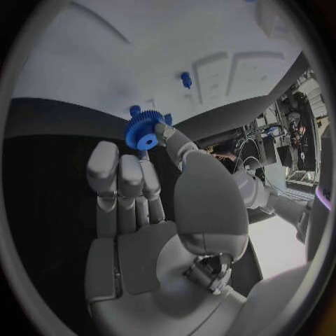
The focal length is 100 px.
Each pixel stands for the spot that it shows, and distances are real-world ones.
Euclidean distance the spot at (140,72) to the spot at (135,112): 6.8 cm
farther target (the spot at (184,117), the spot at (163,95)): the spot at (184,117)
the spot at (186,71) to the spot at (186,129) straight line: 29.0 cm
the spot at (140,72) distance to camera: 9.8 cm
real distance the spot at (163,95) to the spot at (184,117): 12.6 cm
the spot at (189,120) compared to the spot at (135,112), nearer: the spot at (135,112)
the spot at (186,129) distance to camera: 39.3 cm
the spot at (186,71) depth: 11.0 cm
